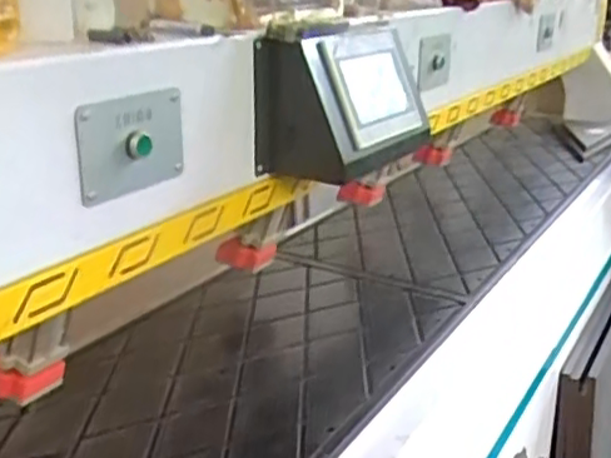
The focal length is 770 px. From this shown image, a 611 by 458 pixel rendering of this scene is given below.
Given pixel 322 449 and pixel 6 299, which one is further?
pixel 322 449

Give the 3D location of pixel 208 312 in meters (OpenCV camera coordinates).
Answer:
(-0.168, 0.145, 1.344)

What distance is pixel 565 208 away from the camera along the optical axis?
199.8 cm

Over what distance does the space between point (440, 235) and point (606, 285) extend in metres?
0.782

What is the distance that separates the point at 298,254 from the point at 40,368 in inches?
26.54

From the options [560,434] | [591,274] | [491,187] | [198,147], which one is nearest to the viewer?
[198,147]

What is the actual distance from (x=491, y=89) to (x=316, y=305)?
904 mm

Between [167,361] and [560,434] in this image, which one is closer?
[167,361]

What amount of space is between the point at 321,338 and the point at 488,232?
629 mm

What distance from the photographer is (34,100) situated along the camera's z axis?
29.85 inches

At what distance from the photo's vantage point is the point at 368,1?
47.20 inches

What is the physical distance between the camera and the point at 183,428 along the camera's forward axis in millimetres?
969

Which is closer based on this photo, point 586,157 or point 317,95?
point 317,95

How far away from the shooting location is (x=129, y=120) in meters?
0.786

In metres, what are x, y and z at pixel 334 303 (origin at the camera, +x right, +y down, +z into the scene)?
(0.051, 0.129, 1.333)

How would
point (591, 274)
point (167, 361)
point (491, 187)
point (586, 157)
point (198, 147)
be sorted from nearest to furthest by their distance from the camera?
point (198, 147), point (167, 361), point (491, 187), point (591, 274), point (586, 157)

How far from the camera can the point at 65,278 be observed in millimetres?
760

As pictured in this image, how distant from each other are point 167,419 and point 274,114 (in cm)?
40.8

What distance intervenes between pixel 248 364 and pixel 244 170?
1.018 ft

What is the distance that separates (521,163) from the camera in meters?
2.242

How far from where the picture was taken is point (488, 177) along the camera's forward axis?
2015mm

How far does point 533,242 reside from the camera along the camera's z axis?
68.30 inches

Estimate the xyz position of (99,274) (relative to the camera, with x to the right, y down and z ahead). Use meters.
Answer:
(-0.209, 0.046, 0.790)
